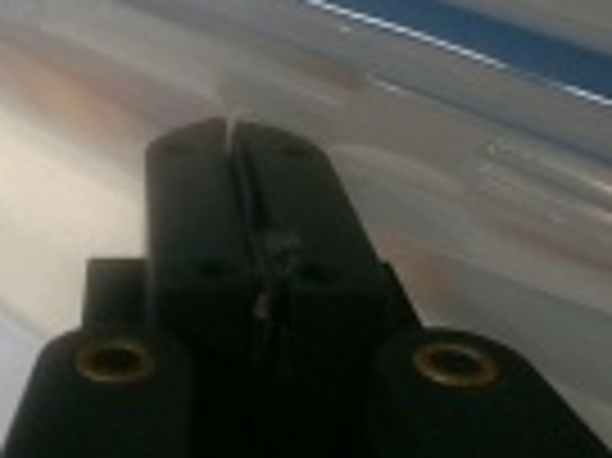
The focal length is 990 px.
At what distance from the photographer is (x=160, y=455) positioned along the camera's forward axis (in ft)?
0.21

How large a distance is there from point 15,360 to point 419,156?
0.10 meters

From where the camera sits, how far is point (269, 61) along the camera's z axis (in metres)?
0.09

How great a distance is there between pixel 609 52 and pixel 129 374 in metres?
0.04

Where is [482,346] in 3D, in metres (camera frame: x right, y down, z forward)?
(0.013, 0.009, 0.080)

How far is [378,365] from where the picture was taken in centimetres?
7.6

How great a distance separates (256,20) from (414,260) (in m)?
0.04

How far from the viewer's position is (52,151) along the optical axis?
17.2cm

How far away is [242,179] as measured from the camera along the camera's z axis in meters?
0.10

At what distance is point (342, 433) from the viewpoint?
0.08m

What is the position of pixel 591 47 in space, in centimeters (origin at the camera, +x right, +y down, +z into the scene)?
(2.1, -1.4, 8.0)

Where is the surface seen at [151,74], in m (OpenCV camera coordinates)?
(-0.019, -0.018, 0.116)

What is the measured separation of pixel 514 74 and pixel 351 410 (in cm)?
2.9

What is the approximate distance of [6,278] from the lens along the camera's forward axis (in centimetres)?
16.5

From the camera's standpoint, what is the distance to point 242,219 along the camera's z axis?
0.09 meters

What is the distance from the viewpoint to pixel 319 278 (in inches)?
3.25
